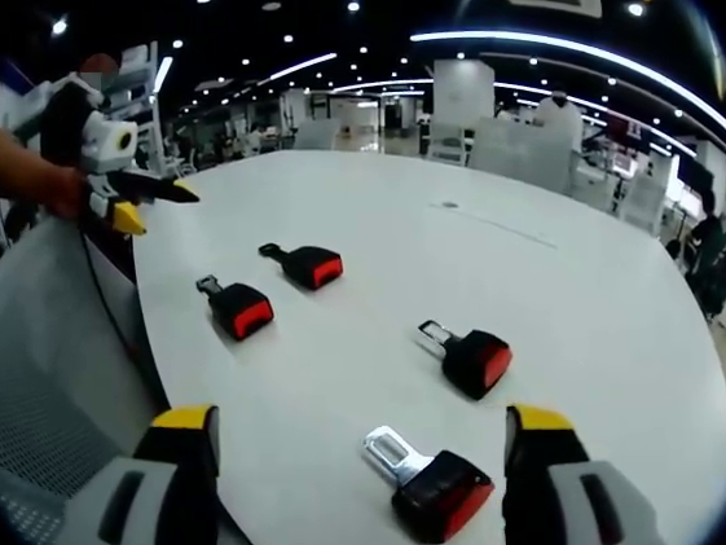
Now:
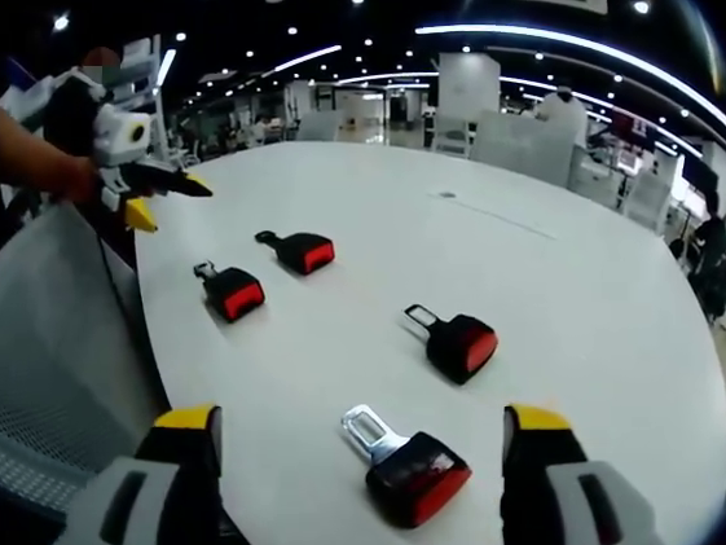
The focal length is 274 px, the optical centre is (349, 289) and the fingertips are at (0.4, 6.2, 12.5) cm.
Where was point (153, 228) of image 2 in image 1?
[141, 231]
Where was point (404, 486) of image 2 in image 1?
[432, 505]
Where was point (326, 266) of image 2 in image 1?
[334, 280]
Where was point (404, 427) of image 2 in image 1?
[426, 446]
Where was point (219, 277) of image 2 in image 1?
[224, 293]
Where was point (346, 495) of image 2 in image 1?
[369, 516]
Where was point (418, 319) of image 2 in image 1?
[432, 335]
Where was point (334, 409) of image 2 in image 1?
[351, 430]
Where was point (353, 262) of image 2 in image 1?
[359, 275]
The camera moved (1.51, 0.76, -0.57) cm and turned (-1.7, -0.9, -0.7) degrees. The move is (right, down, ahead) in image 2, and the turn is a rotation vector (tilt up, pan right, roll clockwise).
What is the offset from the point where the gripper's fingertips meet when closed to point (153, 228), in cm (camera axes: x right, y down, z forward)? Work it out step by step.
Match in image 1: (141, 231)
Lens distortion: too large to triangulate
Depth by eye ≈ 22.8 cm
Right of the camera ≈ -20.5 cm
Down from the camera ≈ -6.4 cm
From the fingertips = (right, down, depth) - fingertips = (-20.5, -6.4, 22.8) - (0.4, 6.2, 12.5) = (-20.9, -12.6, 10.3) cm
Would closing now pinch that exact spot? no
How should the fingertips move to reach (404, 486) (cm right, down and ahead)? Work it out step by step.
Match in image 1: (432, 505)
Lens distortion: too large to triangulate
Depth by eye ≈ 11.4 cm
Right of the camera ≈ 2.9 cm
Down from the camera ≈ 10.3 cm
From the fingertips = (right, down, depth) - fingertips = (2.9, 10.3, 11.4) - (0.4, 6.2, 12.5) = (2.5, 4.1, -1.1) cm
Would closing now pinch that exact spot? no
